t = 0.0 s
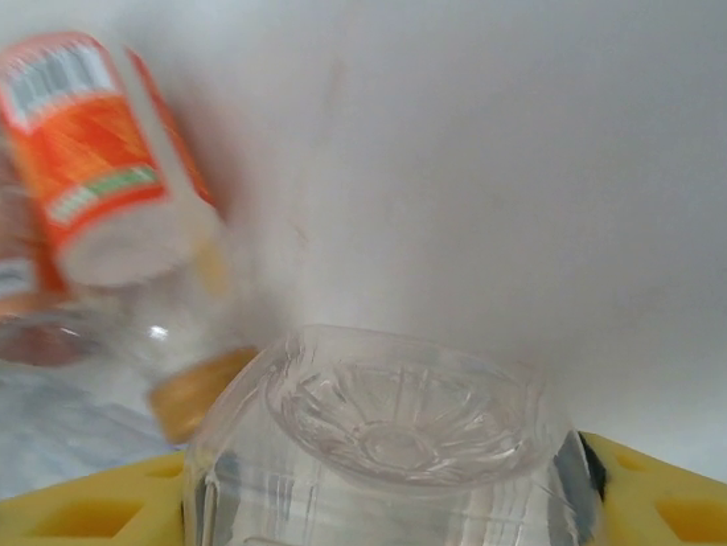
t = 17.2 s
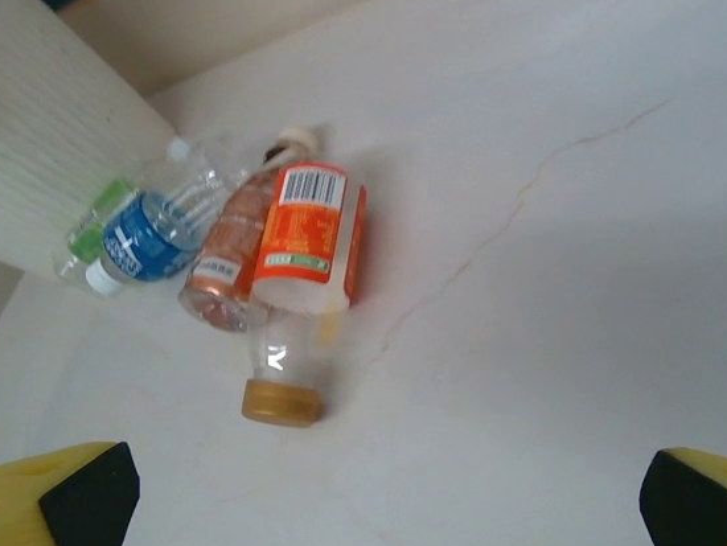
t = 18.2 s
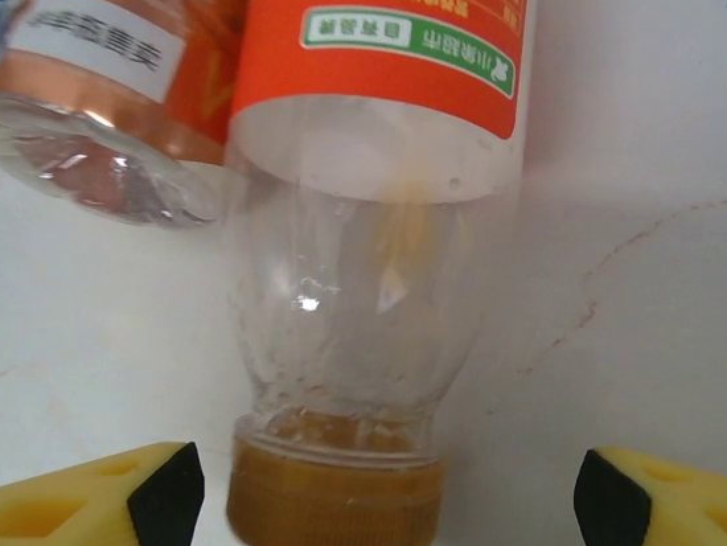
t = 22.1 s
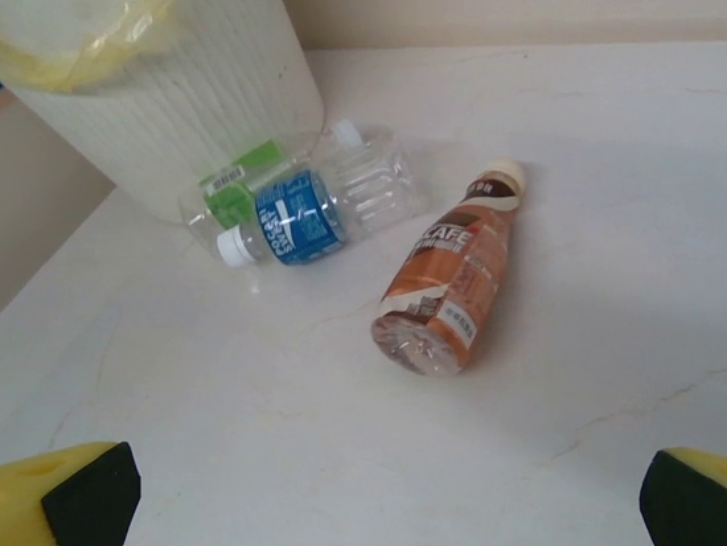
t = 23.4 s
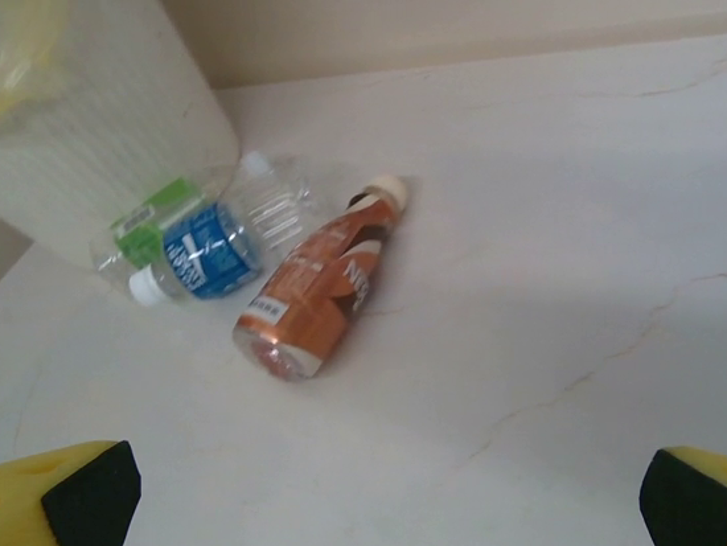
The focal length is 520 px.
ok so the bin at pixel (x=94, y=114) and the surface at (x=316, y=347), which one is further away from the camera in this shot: bin at pixel (x=94, y=114)
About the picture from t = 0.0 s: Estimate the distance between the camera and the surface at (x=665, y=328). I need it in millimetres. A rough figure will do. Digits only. 138
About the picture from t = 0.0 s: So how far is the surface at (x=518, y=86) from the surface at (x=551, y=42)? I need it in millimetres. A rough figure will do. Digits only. 16
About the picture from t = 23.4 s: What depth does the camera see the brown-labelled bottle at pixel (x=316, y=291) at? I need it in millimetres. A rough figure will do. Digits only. 301
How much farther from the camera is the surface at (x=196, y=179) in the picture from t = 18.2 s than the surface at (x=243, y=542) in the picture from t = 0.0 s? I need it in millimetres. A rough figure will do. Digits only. 42
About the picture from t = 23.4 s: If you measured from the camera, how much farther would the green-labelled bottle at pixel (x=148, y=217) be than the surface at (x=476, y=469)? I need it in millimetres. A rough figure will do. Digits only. 160
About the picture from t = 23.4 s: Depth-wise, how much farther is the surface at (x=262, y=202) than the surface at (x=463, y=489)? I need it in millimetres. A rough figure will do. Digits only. 137
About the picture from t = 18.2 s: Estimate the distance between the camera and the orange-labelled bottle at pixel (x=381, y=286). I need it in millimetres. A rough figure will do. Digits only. 87
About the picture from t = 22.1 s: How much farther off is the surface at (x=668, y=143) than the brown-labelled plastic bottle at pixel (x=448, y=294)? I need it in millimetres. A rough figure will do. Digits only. 82
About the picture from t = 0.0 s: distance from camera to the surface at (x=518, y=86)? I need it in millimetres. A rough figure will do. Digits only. 164
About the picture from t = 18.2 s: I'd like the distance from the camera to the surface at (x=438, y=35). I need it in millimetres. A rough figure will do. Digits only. 80
